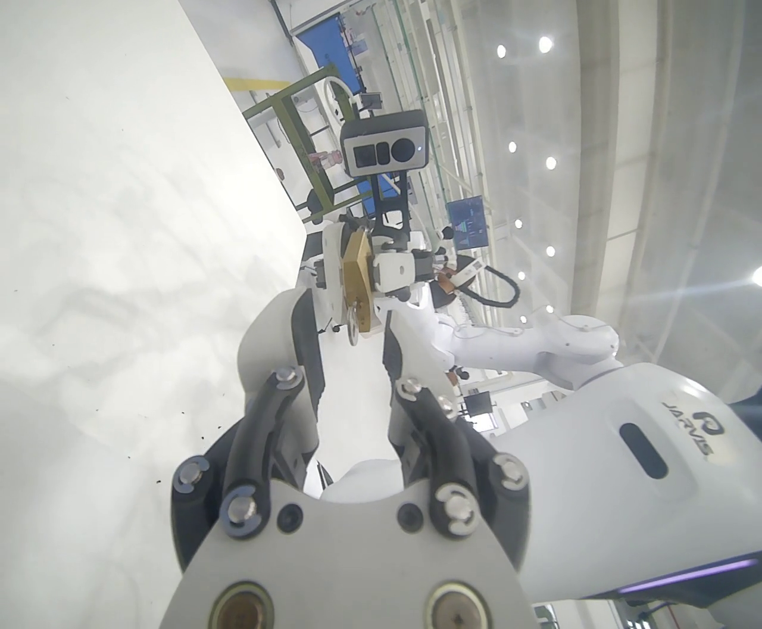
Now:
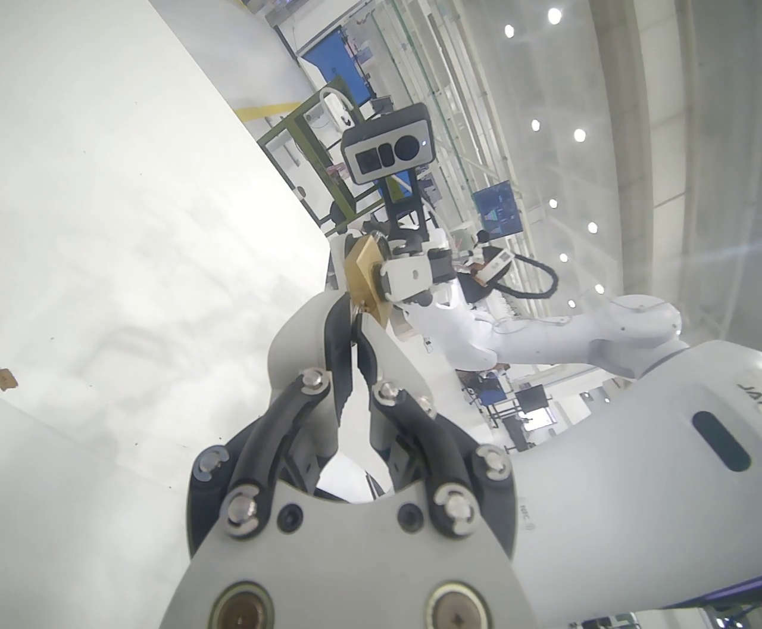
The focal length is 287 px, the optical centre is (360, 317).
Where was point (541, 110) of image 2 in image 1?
[520, 133]
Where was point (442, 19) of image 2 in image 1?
[439, 26]
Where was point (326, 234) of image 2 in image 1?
[303, 221]
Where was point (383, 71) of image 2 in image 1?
[375, 67]
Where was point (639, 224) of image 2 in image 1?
[591, 253]
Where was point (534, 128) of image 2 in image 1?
[511, 150]
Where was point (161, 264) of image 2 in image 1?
[135, 228]
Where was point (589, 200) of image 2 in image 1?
[550, 225]
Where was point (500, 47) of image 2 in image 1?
[491, 66]
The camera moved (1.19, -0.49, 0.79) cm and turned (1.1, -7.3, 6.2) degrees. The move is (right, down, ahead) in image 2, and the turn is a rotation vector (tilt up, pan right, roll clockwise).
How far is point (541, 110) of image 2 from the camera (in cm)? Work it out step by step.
In image 1: (520, 133)
Lens distortion: too large to triangulate
Estimated depth ≈ 377.9 cm
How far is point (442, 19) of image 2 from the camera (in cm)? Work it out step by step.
In image 1: (439, 26)
Lens distortion: too large to triangulate
Estimated depth ≈ 371.4 cm
